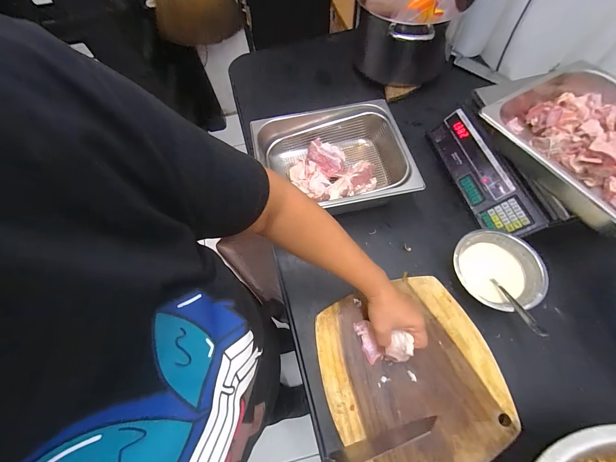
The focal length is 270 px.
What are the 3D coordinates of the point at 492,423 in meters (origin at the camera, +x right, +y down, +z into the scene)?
(0.288, 0.300, 0.423)

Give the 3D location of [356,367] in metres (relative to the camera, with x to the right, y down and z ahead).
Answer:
(0.084, 0.233, 0.464)

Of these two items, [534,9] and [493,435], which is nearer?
[493,435]

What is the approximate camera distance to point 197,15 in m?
1.182

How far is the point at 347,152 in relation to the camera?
0.681 m

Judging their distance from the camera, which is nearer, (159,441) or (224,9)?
(159,441)

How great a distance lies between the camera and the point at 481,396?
439mm

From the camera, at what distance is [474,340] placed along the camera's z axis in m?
0.476

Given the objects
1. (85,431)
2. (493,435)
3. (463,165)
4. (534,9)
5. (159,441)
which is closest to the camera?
(85,431)

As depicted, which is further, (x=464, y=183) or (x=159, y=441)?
(x=464, y=183)

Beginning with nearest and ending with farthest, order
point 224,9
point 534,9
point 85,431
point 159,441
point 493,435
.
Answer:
point 85,431
point 159,441
point 493,435
point 534,9
point 224,9

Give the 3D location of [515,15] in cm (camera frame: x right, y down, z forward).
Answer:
(53.8, -55.7, 70.5)

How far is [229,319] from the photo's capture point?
0.690 ft

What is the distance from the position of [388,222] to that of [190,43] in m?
1.319

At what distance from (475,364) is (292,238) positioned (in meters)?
0.391

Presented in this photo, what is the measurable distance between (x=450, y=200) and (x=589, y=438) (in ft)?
1.405

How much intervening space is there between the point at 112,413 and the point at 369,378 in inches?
15.68

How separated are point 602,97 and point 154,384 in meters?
0.835

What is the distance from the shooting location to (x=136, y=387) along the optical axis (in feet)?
0.530

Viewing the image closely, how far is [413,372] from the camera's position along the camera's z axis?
18.17 inches

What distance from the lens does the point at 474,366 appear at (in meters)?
0.460

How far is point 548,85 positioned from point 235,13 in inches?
44.38

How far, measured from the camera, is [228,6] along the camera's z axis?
1.106m
